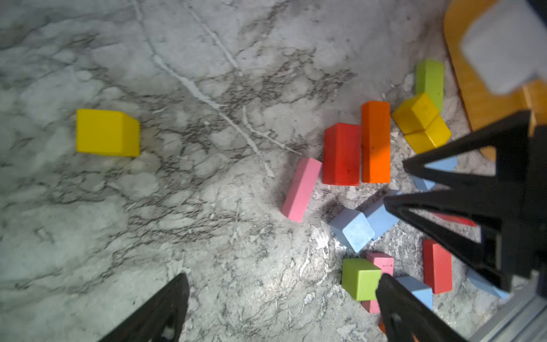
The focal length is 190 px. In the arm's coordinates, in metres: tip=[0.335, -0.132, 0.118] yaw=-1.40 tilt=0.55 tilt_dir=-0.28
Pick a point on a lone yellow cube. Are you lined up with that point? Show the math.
Lone yellow cube: pixel (107, 133)
Where the gripper would land: (253, 228)
Offset right in the picture ≈ -0.112 m
Offset up in the picture ≈ 0.079 m
Picture right, in the arm's axes = (cos(yaw), sin(yaw)) = (cos(-1.40), sin(-1.40)) = (0.170, -0.985)
Picture up, in the arm's axes = (-sin(yaw), cos(yaw)) = (0.985, 0.170)
Move = offset right × picture right + offset up × picture up = -0.112 × (0.170, -0.985) + 0.079 × (0.985, 0.170) = (0.059, 0.124) m
Goal = tip + move = (0.335, -0.132) + (0.059, 0.124) = (0.394, -0.008) m
Distance to move = √(0.059² + 0.124²) = 0.137 m
Lined up (within 0.02 m)? 0.137 ≥ 0.02, so no
